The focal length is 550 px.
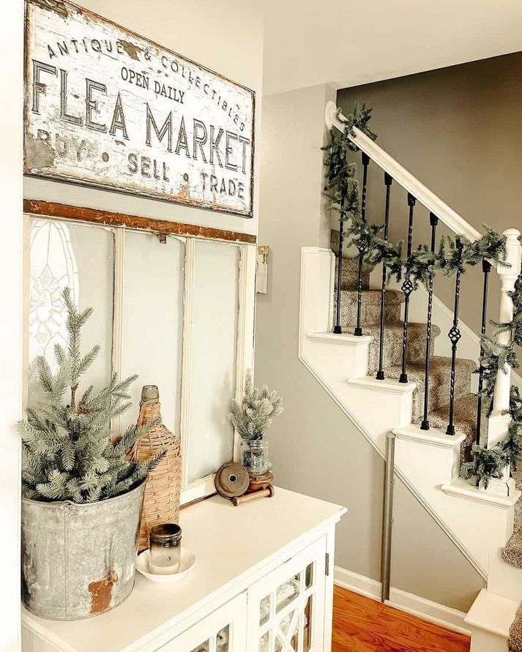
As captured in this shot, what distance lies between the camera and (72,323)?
1.10 m

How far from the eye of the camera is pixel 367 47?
2508 millimetres

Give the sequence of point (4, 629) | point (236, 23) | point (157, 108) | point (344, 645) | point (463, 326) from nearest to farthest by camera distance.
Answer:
point (4, 629) < point (157, 108) < point (236, 23) < point (344, 645) < point (463, 326)

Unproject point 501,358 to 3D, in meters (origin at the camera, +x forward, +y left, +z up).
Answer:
(2.30, -1.01, -0.14)

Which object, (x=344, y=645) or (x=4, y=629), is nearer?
(x=4, y=629)

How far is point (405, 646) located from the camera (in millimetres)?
2284

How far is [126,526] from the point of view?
3.70 feet

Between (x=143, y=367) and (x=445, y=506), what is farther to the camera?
(x=445, y=506)

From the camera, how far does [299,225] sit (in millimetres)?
2931

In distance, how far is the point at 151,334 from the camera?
1.52 metres

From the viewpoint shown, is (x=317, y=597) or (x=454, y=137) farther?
(x=454, y=137)

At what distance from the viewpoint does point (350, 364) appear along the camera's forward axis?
2759mm

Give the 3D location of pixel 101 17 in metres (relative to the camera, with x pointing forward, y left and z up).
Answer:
(1.29, 0.38, 0.72)

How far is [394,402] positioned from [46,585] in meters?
1.86

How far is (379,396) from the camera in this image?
2646mm

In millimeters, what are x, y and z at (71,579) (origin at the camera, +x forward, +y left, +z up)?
(1064, 365, -489)

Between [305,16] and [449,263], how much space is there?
1214 mm

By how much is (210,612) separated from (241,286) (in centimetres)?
98

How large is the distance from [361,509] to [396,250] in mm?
1295

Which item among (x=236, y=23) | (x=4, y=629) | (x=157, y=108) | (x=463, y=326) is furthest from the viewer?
(x=463, y=326)

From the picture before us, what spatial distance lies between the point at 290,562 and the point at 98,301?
83 centimetres

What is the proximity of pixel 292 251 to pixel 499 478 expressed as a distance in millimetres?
1482

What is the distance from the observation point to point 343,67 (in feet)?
8.85
